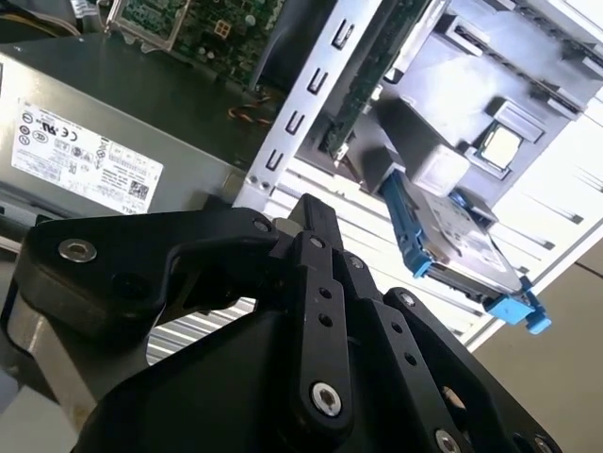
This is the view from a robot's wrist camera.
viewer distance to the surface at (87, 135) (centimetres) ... 20.2
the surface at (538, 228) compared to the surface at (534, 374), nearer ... surface at (538, 228)
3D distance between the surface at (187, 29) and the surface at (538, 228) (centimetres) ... 40.8
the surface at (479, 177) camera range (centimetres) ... 37.0
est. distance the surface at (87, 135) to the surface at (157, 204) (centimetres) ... 5.2
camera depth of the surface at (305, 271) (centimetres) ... 9.8
